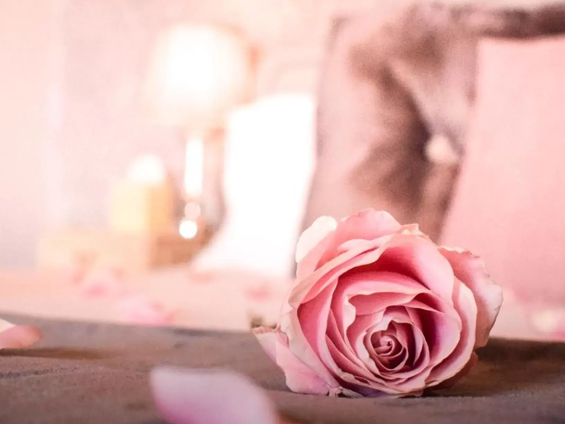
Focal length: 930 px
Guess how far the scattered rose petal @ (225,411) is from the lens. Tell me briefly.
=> Close to 246mm.
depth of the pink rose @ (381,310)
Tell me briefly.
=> It's 297mm away.
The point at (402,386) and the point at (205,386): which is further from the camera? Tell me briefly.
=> The point at (402,386) sits farther back.
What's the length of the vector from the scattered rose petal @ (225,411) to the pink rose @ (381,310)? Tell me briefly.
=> Somewhere around 73mm.
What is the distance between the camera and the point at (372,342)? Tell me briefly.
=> Maybe 301mm.
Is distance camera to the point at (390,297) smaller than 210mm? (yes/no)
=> no
